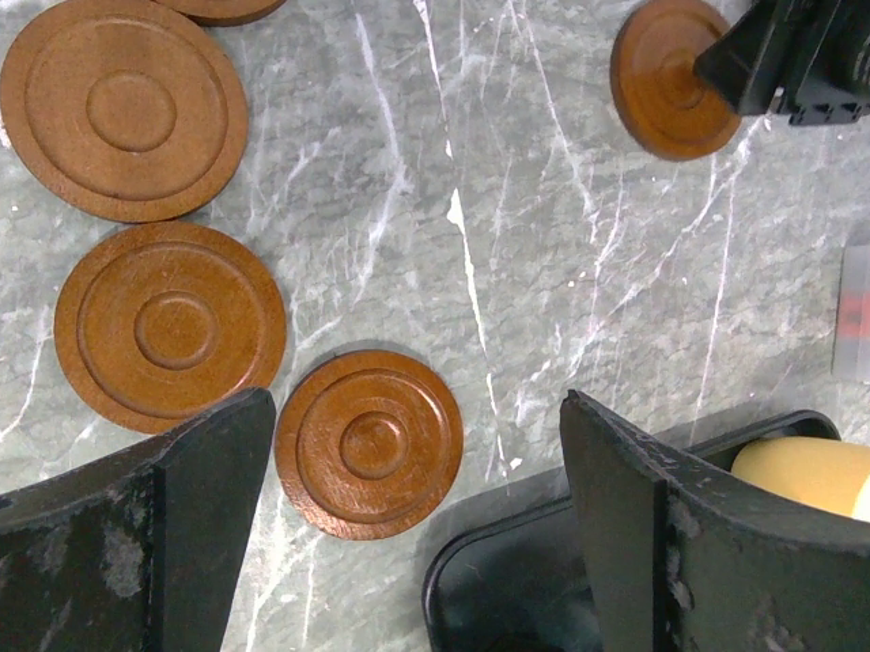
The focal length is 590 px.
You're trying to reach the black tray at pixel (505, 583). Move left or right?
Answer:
right
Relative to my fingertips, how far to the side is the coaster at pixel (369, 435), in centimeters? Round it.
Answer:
3 left
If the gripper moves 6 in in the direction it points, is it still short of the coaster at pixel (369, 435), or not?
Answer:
no
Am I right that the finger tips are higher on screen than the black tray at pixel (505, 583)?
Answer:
yes
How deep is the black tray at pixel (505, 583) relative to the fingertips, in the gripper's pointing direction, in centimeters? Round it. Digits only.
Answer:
3
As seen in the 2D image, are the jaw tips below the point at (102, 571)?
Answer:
no
